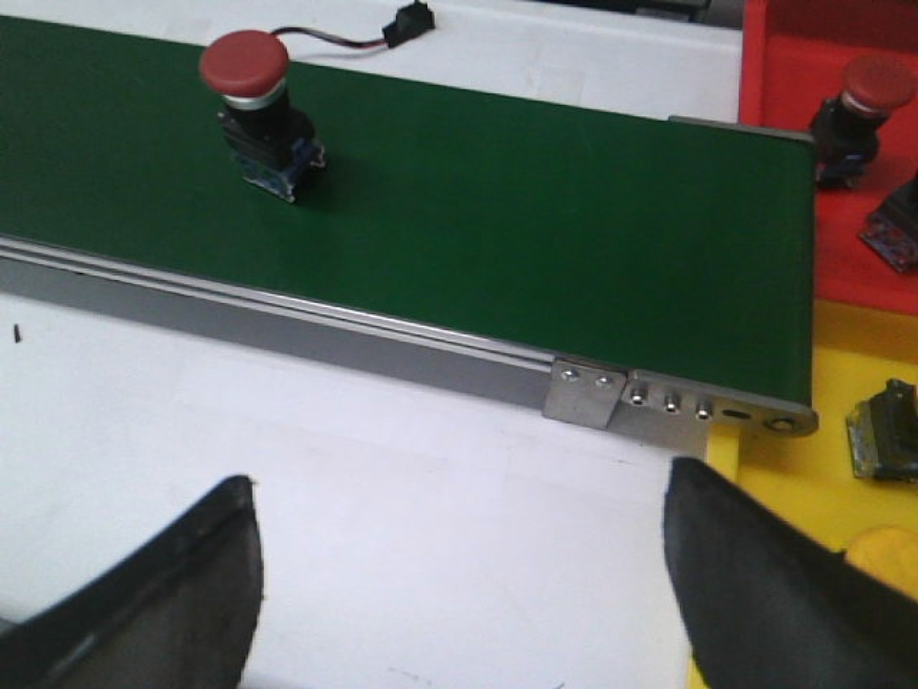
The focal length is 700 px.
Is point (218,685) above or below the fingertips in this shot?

Point (218,685) appears below the fingertips in the shot.

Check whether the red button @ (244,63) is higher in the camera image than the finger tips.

Yes.

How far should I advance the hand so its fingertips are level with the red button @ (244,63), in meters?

0.219 meters along the approach axis.

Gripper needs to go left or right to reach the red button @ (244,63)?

It's left for the red button @ (244,63).

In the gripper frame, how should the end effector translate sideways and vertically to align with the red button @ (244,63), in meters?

You'd move 0.093 meters left and 0.070 meters up.

